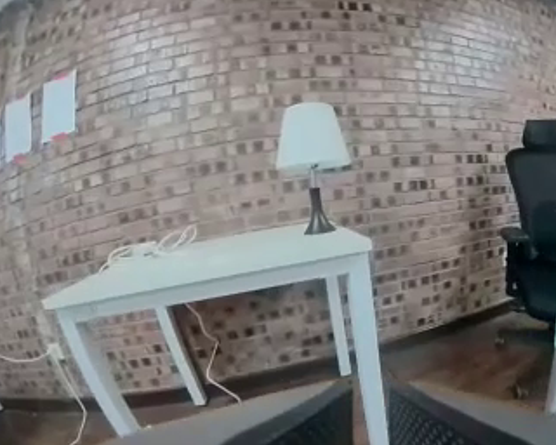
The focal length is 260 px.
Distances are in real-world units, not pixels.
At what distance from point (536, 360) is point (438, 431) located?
4.632 feet

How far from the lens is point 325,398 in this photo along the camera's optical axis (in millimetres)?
86

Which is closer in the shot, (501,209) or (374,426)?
(374,426)

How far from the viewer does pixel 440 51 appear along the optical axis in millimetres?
1068

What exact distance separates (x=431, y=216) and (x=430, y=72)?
0.750 meters

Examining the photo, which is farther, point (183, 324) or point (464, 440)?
point (183, 324)

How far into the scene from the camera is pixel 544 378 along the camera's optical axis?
0.596 meters

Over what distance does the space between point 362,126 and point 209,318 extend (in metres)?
1.111

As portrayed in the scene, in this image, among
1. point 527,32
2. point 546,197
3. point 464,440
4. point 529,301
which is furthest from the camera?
point 527,32

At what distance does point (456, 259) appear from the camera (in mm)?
1146

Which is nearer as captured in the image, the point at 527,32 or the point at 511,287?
the point at 511,287

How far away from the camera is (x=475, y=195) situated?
111.7cm

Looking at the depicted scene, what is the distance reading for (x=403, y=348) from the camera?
1.181 metres

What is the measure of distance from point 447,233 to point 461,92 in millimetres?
772

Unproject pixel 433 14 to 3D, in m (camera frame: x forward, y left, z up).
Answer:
(1.051, -0.716, 1.158)

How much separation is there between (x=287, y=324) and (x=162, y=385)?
741 millimetres

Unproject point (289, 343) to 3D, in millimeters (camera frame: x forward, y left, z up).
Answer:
(1191, -30, -573)

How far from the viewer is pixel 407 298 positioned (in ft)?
3.826

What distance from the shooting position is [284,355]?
47.12 inches

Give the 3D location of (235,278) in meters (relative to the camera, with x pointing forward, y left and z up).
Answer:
(0.588, 0.096, -0.122)

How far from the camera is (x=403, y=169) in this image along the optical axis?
3.687 ft

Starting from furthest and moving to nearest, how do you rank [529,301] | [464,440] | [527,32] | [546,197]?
1. [527,32]
2. [546,197]
3. [529,301]
4. [464,440]

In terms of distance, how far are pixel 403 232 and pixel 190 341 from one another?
1145mm
